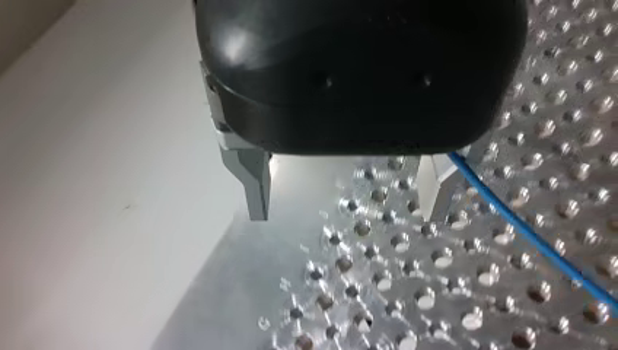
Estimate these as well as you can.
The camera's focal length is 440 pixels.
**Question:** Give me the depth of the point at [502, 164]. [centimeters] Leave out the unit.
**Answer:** 21.3

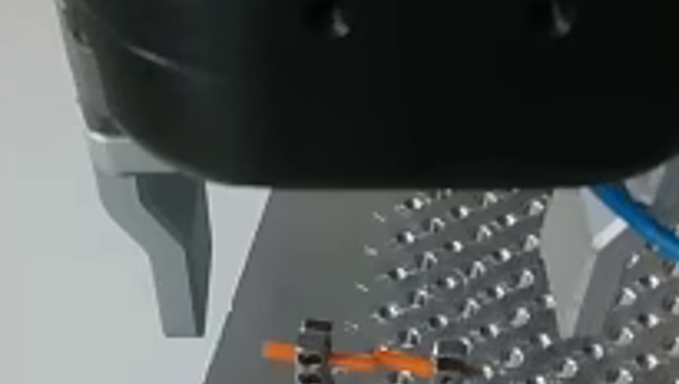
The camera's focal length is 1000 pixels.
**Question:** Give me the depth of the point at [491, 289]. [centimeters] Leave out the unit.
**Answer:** 40.8

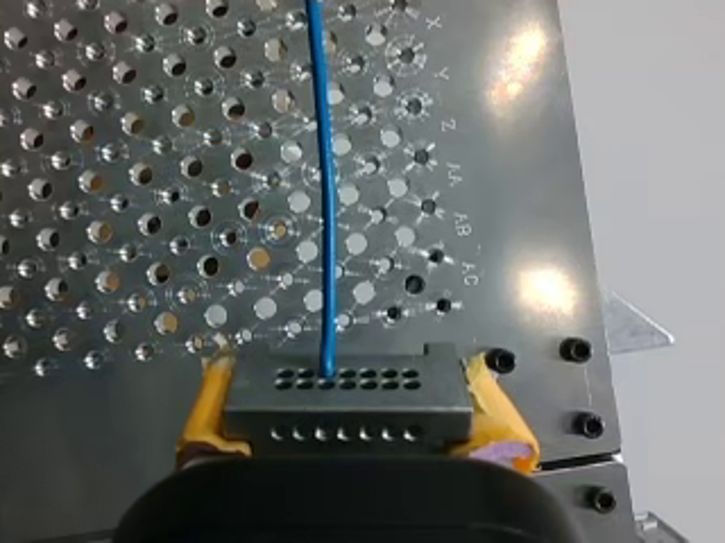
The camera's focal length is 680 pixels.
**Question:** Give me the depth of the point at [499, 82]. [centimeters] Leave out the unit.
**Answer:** 27.4

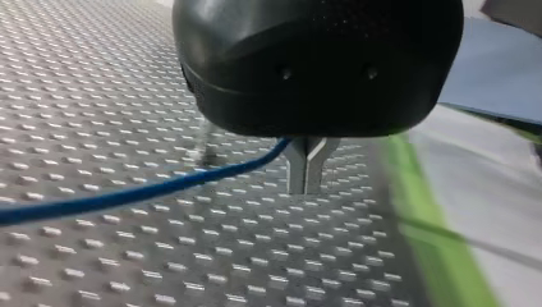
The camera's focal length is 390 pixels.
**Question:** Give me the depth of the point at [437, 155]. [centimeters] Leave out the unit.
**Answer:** 45.0

